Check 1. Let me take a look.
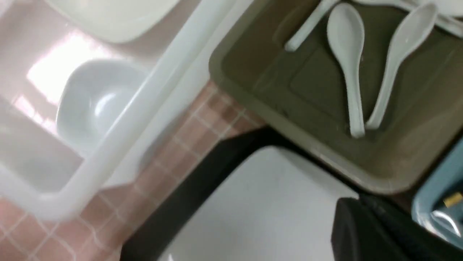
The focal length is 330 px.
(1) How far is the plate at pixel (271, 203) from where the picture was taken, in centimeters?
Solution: 37
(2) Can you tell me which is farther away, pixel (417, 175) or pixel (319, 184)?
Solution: pixel (319, 184)
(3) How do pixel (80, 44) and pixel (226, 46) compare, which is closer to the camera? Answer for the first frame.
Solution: pixel (226, 46)
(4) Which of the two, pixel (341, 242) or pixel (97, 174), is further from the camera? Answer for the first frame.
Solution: pixel (97, 174)
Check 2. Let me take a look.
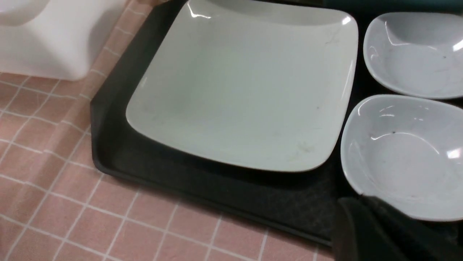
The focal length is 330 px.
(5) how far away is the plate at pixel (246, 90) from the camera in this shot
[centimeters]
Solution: 40
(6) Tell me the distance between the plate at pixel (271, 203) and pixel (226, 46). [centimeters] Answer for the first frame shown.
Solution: 18
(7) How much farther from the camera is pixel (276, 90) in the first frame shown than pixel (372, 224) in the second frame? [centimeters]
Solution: 29
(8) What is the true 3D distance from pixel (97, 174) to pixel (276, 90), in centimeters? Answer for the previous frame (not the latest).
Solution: 21
